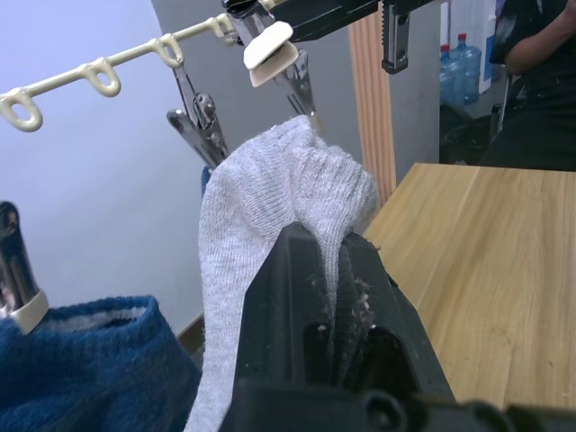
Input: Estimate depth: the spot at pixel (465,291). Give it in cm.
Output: I'd estimate 33.0 cm.
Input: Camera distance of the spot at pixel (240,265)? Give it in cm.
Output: Maybe 11.0 cm.
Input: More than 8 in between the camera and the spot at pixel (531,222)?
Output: Yes.
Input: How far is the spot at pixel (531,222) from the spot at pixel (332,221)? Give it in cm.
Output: About 39.8 cm.
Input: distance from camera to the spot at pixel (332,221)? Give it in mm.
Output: I'd say 86 mm.
